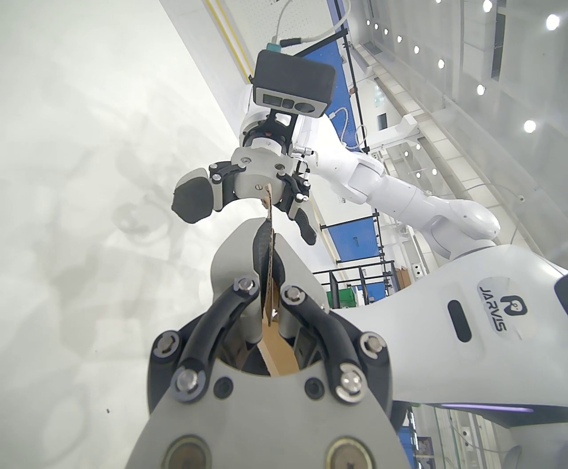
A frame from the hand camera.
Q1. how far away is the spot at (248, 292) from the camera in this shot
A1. I'd say 8.8 centimetres.

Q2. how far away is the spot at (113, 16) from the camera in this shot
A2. I'd say 28.8 centimetres.

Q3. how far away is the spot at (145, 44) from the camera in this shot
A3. I'd say 34.6 centimetres.

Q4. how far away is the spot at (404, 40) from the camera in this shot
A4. I'd say 454.5 centimetres.

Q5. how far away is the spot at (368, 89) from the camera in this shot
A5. I'd say 535.4 centimetres.

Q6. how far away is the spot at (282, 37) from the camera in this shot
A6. I'd say 216.5 centimetres.

